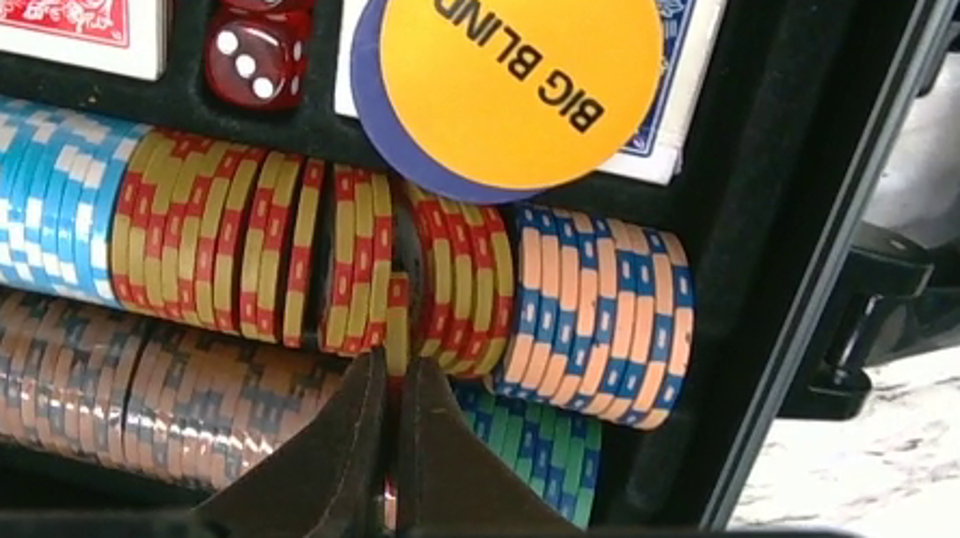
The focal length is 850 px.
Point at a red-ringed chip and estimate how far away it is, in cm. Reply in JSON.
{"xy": [312, 180], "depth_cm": 16.5}
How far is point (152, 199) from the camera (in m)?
0.160
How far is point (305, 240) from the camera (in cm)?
15.8
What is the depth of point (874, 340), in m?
0.151
